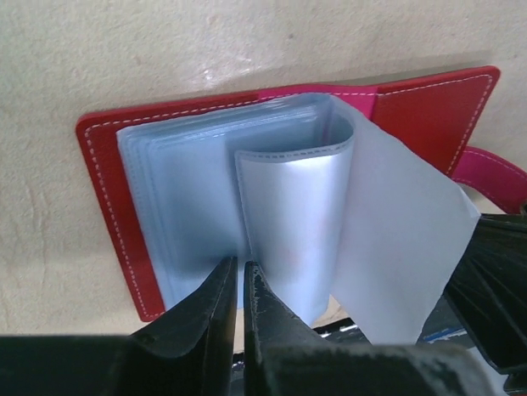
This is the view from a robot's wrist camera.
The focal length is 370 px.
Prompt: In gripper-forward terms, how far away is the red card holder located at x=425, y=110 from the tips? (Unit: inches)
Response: around 1.9 inches

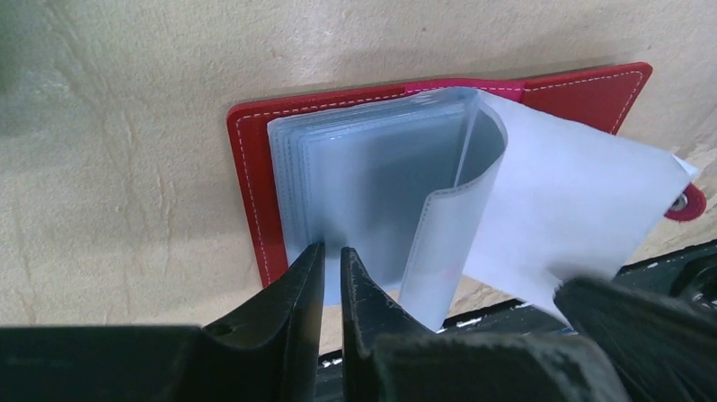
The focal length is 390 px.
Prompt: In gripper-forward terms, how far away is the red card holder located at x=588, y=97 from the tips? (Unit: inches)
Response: around 2.1 inches

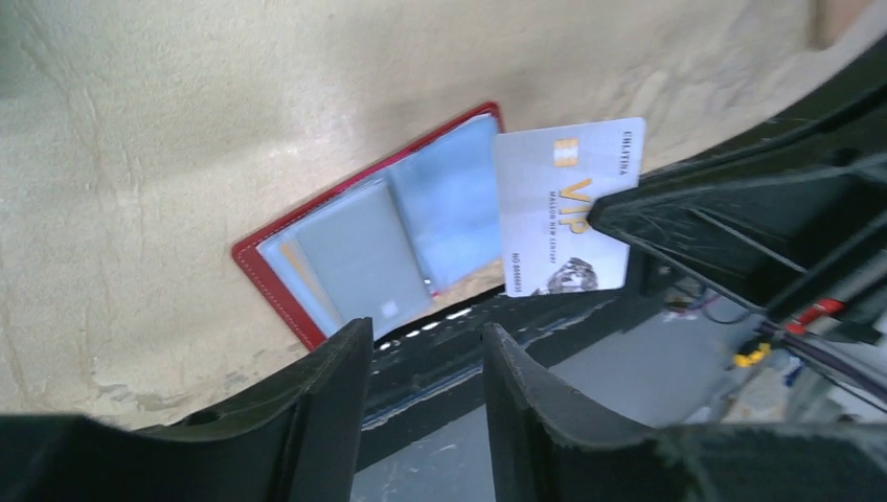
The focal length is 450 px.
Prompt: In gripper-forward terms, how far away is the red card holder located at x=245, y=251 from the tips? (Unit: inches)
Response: around 2.5 inches

